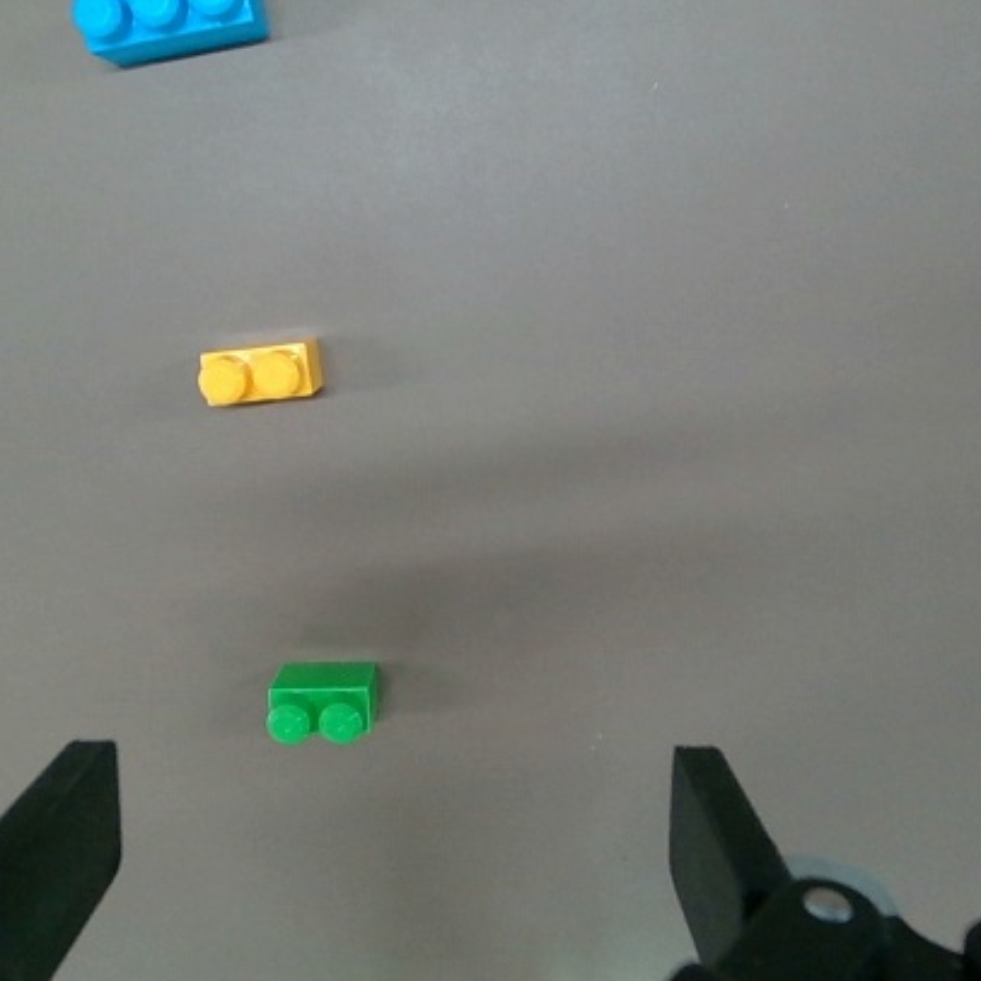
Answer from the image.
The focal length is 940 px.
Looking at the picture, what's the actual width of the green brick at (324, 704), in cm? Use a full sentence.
The estimated width of the green brick at (324, 704) is 4.8 centimeters.
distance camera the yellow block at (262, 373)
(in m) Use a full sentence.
The depth of the yellow block at (262, 373) is 0.537 meters.
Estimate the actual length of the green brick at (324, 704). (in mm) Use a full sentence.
Measured end to end, the green brick at (324, 704) is approximately 68 millimeters.
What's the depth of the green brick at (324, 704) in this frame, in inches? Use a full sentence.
The green brick at (324, 704) sits 22.6 inches from the camera.
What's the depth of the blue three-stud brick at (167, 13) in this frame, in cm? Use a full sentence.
Looking through the camera, the blue three-stud brick at (167, 13) is about 50.2 centimeters away.
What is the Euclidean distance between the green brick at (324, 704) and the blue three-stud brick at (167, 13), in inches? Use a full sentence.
From the green brick at (324, 704) to the blue three-stud brick at (167, 13) it is 16.1 inches.
